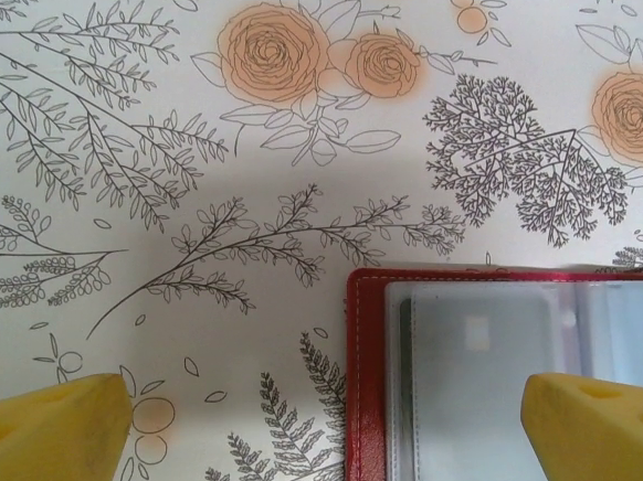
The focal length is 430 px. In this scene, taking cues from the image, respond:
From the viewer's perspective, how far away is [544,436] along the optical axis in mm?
89

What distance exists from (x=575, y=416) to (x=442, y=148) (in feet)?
0.341

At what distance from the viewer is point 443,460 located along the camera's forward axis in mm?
142

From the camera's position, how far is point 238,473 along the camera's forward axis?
136mm

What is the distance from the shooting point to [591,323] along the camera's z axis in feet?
0.505

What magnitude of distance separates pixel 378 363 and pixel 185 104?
0.364 feet

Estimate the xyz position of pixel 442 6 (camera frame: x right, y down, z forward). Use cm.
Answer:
(4.8, -9.3, 16.6)

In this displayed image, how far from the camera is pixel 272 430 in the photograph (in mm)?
139

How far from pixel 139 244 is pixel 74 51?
72 millimetres

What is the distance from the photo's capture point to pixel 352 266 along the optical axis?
14.9cm

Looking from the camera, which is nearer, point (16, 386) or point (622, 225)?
point (16, 386)

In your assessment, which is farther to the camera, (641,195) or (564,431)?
(641,195)

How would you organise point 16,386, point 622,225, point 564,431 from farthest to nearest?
point 622,225
point 16,386
point 564,431

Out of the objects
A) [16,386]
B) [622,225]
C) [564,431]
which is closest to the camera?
[564,431]

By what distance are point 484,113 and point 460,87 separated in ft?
0.044

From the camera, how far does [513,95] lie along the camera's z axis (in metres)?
0.164

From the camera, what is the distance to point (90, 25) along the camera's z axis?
151mm

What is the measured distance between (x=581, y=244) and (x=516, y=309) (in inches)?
1.49

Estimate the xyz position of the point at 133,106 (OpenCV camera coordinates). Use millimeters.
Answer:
(-65, -46, 148)

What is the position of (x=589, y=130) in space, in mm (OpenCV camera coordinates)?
(106, -44, 166)

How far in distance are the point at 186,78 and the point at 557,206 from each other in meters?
0.145

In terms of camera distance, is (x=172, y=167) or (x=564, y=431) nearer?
(x=564, y=431)

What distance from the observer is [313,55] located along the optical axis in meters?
0.158
